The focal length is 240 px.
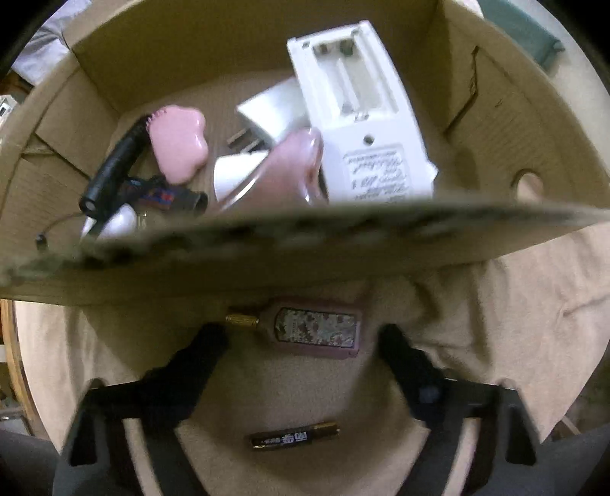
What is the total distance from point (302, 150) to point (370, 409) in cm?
12.1

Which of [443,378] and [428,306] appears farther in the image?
[428,306]

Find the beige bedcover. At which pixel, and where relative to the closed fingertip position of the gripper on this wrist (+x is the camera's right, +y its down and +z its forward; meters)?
(496, 305), offset (0.115, -0.012, -0.024)

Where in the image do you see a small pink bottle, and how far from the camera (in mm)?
(315, 328), 103 mm

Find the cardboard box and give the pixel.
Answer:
(267, 263)

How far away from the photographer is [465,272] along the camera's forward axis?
10.9 cm

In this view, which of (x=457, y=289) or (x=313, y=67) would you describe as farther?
(x=457, y=289)

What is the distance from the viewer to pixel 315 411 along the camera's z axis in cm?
9.7

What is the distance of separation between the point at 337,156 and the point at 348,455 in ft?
0.474

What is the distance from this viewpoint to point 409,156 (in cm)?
8.0

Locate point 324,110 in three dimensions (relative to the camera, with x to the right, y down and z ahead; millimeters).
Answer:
(9, -68, 87)

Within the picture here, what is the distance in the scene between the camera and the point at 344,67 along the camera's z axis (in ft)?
0.267

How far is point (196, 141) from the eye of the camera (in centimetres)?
11.4

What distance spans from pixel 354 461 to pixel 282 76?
0.261m

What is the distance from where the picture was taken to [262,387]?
0.328ft

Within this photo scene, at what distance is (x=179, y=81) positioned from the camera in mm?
129

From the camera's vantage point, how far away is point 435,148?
130 millimetres

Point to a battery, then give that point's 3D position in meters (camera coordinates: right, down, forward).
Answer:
(296, 440), at (-0.004, 0.086, 0.092)

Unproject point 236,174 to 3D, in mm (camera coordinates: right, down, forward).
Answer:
(-30, -40, 96)

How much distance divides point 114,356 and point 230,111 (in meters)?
0.177

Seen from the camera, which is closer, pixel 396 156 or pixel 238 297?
pixel 396 156
